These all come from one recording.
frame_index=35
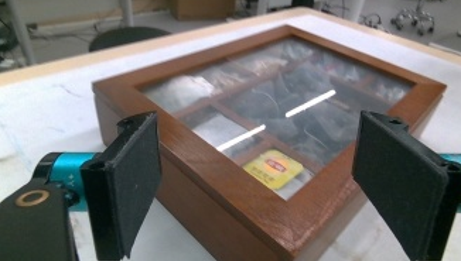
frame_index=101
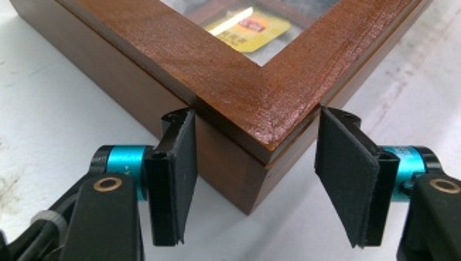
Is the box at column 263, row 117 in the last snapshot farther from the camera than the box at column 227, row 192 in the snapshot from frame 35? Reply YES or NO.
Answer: NO
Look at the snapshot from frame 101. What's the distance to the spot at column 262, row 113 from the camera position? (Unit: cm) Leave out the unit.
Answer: 8.3
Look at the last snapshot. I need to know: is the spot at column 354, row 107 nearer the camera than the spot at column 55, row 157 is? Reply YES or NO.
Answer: NO
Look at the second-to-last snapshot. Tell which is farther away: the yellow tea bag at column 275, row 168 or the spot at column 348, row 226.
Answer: spot at column 348, row 226
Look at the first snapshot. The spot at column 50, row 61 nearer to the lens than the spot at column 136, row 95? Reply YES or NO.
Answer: NO
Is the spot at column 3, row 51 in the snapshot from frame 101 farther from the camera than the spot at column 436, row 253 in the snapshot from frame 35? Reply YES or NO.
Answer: YES
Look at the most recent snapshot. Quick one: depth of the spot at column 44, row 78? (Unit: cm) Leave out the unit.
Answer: 17.1
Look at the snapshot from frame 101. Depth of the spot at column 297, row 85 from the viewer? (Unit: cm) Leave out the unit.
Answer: 8.8
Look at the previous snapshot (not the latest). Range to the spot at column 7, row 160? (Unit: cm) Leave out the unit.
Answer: 24.6
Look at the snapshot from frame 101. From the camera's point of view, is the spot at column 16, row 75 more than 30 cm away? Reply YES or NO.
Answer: NO
